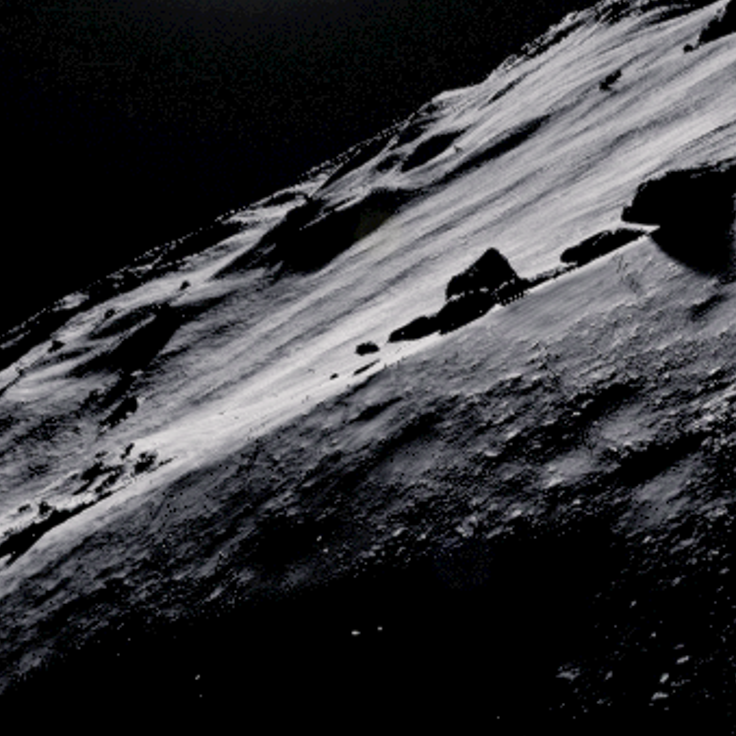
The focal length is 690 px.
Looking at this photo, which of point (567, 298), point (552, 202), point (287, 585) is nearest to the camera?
point (287, 585)

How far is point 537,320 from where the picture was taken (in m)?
7.86

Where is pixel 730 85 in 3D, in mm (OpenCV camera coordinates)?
(35677, -27604, 66041)

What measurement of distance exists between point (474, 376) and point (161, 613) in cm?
428

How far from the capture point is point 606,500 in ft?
15.6

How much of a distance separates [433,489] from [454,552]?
3.02 ft

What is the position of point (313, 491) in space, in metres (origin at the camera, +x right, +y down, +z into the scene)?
(-0.57, 1.37, 7.69)

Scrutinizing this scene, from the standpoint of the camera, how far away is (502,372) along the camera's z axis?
7.28 meters

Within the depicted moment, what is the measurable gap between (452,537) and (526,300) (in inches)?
155

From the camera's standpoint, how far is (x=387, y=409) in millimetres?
8217

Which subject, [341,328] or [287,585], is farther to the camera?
[341,328]

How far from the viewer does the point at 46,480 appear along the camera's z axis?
77.9m

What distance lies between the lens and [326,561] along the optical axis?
21.1 feet

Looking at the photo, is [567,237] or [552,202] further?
[552,202]

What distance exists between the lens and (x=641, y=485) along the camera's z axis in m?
4.63

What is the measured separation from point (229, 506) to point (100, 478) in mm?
23700

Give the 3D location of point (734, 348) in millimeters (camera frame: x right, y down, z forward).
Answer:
(2902, -148, 5288)

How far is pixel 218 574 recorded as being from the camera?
759 centimetres

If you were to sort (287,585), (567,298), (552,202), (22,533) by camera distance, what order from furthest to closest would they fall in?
(552,202), (22,533), (567,298), (287,585)

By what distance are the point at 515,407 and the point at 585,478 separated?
154 centimetres

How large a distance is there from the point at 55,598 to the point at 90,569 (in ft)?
2.08

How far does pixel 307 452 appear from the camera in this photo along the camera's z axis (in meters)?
8.63
